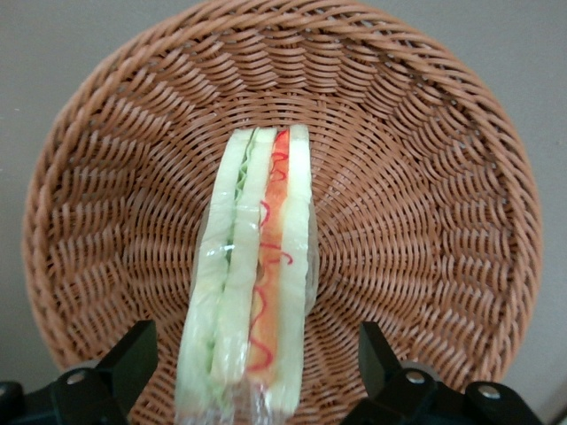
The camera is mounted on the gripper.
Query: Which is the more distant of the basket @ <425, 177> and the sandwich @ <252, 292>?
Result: the basket
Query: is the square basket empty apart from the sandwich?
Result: The basket is round, not square, and only the sandwich is visible in it.
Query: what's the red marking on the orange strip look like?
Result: It's a thin, wavy squiggle running along the strip.
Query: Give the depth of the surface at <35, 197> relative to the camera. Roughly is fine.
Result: 19 centimetres
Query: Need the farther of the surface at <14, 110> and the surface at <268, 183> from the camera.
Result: the surface at <14, 110>
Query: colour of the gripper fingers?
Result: Black
